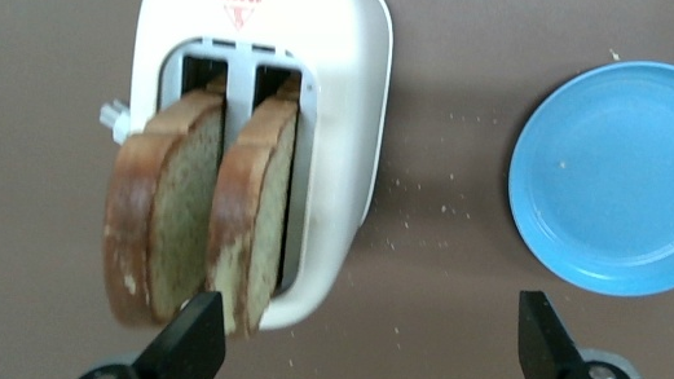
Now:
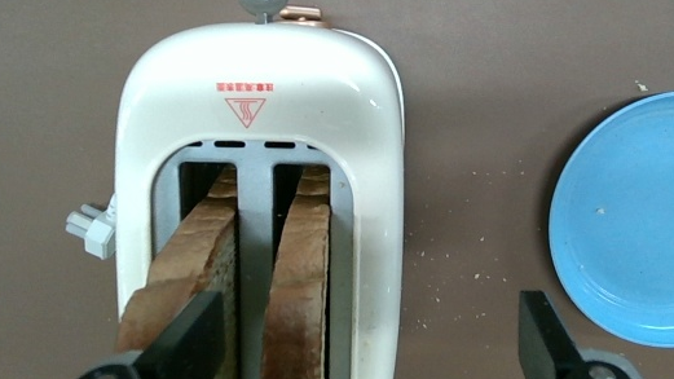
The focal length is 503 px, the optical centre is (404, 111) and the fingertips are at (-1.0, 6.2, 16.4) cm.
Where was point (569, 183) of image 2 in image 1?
[534, 134]
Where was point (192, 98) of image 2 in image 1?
[197, 2]
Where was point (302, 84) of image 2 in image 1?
[284, 0]
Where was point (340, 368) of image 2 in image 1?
[295, 238]
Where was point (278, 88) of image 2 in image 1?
[265, 1]
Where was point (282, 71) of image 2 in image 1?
out of view
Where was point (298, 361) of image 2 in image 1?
[242, 195]
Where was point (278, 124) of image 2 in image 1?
[263, 31]
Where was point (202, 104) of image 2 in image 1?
[204, 7]
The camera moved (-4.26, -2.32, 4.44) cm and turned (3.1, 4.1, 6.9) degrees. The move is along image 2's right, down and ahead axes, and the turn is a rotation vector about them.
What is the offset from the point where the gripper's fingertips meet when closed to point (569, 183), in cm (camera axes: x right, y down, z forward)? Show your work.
Same point in image 1: (534, 134)
Lens distortion: small
Corrected for the turn = (534, 134) rotated by (-3.1, -4.1, -6.9) degrees = (500, 147)
Parallax in x = 500 - 569 = -69 px
Pixels from centre = 500 - 404 = 96 px
Depth = (focal length * move right - pixels from centre * move ahead) / parallax = (503 * (-4.26) - 96 * 4.44) / (-69) = (-2142.78 - 426.24) / (-69) = -2569.02 / (-69) = 37.2 cm
Right of the camera = (x - centre x) * depth / focal length = (569 - 404) * 37.2 / 503 = 12.2 cm
Down from the camera = (y - centre y) * depth / focal length = (183 - 111) * 37.2 / 503 = 5.3 cm
Offset = (right, down, depth) - fingertips = (12.2, 5.3, 37.2) - (-1.0, 6.2, 16.4) = (13.2, -0.9, 20.8) cm
Between the fingers? no
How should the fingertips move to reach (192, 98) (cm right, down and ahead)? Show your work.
Same point in image 1: (197, 2)
Lens distortion: small
Corrected for the turn = (197, 2) rotated by (-3.1, -4.1, -6.9) degrees = (145, 55)
Parallax in x = 145 - 192 = -47 px
Pixels from centre = 145 - 404 = -259 px
Depth = (focal length * move right - pixels from centre * move ahead) / parallax = (503 * (-4.26) - (-259) * 4.44) / (-47) = (-2142.78 - (-1149.96)) / (-47) = -992.82 / (-47) = 21.1 cm
Right of the camera = (x - centre x) * depth / focal length = (192 - 404) * 21.1 / 503 = -8.9 cm
Down from the camera = (y - centre y) * depth / focal length = (98 - 111) * 21.1 / 503 = -0.5 cm
Offset = (right, down, depth) - fingertips = (-8.9, -0.5, 21.1) - (-1.0, 6.2, 16.4) = (-7.9, -6.7, 4.7) cm
Between the fingers? no
